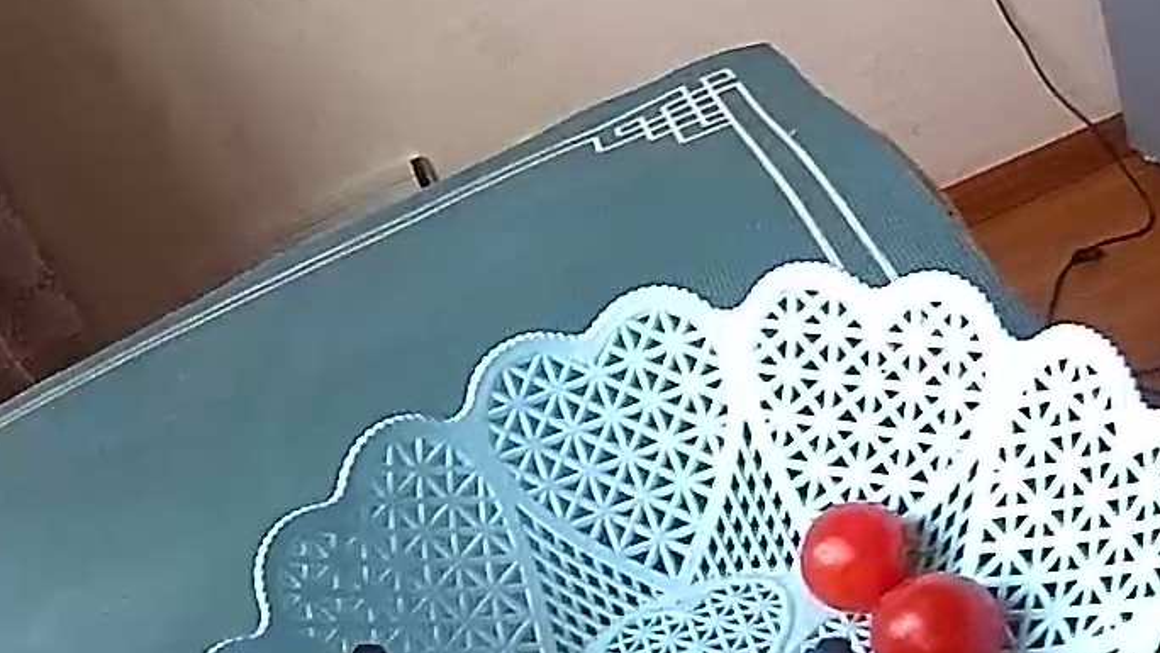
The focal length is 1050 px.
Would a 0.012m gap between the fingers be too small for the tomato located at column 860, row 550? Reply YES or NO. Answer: YES
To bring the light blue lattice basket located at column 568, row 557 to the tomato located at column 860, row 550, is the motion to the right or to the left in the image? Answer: right
